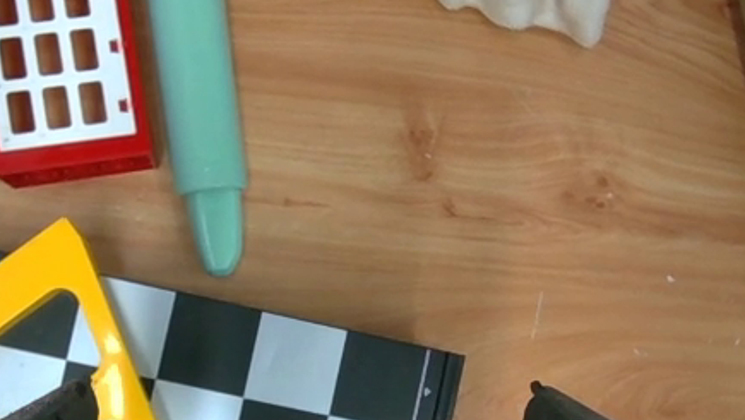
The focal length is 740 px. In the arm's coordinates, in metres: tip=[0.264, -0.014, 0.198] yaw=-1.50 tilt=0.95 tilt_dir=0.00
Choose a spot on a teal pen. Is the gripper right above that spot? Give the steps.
Teal pen: at (189, 38)
Where the gripper would land: (271, 375)
Gap right in the image ≈ -0.035 m
Gap up in the image ≈ 0.138 m
Image right, in the arm's axes = (cos(yaw), sin(yaw)) = (cos(-1.50), sin(-1.50)) = (0.071, -0.997)
Image up, in the arm's axes = (-sin(yaw), cos(yaw)) = (0.997, 0.071)
Move = gap right * image right + gap up * image up = -0.035 * (0.071, -0.997) + 0.138 * (0.997, 0.071) = (0.135, 0.045) m
Target = tip + move = (0.264, -0.014) + (0.135, 0.045) = (0.399, 0.031) m
Length of the move = sqrt(0.135^2 + 0.045^2) = 0.142 m
Lined up (within 0.02 m)? 0.142 >= 0.02, so no
